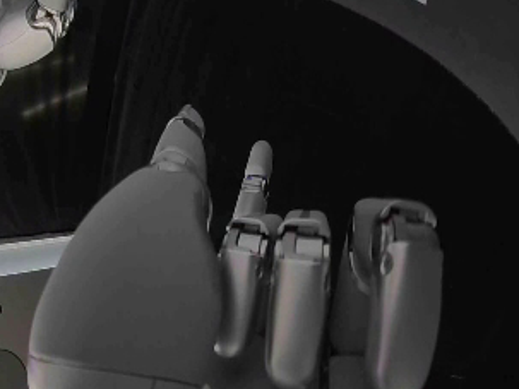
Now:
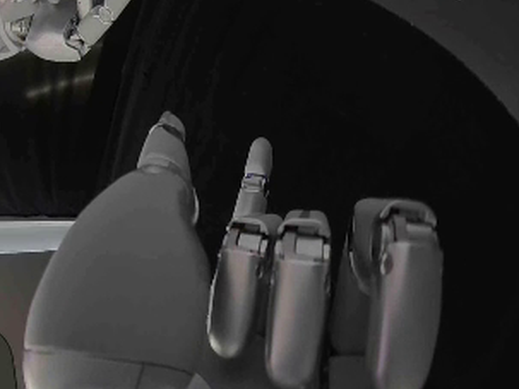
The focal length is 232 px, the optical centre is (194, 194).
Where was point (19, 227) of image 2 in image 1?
[24, 246]
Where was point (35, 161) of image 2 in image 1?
[35, 181]
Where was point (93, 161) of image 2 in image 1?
[92, 175]
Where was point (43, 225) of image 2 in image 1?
[48, 242]
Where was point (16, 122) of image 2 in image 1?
[13, 145]
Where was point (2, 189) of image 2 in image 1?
[5, 211]
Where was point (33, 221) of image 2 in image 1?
[37, 239]
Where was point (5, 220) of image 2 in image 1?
[11, 241]
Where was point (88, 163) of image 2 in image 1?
[87, 177]
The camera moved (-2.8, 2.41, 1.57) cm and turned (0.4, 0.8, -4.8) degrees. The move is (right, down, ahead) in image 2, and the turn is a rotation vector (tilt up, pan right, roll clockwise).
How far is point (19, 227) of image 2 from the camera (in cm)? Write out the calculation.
Same point in image 1: (24, 246)
Lens distortion: too large to triangulate
Depth by eye ≈ 141.7 cm
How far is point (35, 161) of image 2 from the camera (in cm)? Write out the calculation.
Same point in image 1: (35, 181)
Lens distortion: too large to triangulate
Depth by eye ≈ 135.1 cm
